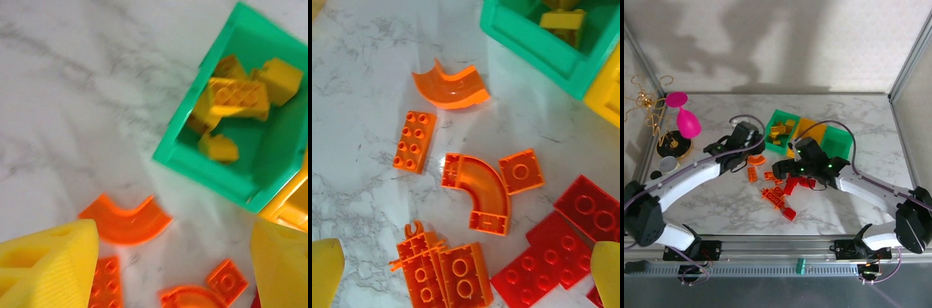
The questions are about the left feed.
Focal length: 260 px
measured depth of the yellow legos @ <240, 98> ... 25.4 cm
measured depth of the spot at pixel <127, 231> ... 23.9 cm
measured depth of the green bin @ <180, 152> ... 24.0 cm
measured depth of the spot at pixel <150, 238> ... 23.8 cm
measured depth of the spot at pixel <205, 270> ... 25.7 cm
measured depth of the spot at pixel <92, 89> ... 28.5 cm
